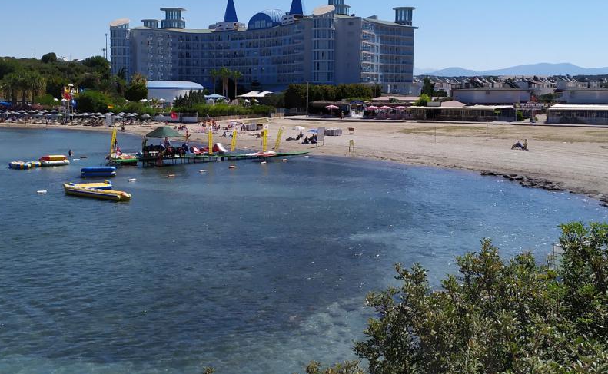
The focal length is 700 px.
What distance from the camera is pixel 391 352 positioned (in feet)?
26.5

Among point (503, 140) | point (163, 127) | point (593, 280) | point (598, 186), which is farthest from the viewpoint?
point (503, 140)

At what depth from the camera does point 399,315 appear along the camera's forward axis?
26.2ft

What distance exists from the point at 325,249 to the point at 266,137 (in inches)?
1836

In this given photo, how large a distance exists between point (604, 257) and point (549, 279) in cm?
81

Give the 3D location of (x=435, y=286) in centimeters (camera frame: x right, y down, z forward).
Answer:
(465, 357, 2536)

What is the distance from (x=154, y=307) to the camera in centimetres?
2328

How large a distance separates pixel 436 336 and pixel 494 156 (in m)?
63.3

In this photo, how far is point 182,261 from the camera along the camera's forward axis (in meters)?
30.0

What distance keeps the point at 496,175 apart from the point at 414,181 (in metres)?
7.05

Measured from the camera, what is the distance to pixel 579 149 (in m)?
68.6

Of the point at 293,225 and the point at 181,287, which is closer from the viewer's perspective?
the point at 181,287

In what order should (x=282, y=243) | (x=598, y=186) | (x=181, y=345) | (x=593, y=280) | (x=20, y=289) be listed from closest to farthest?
1. (x=593, y=280)
2. (x=181, y=345)
3. (x=20, y=289)
4. (x=282, y=243)
5. (x=598, y=186)

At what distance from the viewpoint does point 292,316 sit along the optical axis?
893 inches

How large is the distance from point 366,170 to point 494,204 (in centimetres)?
2072

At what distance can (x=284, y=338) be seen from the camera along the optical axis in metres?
20.6

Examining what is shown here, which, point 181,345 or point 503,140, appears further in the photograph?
point 503,140

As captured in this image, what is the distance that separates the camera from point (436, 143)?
261 ft

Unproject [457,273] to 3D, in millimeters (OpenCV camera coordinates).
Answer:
(5735, 3249, 26851)

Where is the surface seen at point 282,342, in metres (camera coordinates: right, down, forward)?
(-0.63, 4.52, 20.22)

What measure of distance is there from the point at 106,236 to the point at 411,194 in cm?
2288

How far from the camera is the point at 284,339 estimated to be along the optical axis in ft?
67.4

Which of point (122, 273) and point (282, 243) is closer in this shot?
point (122, 273)
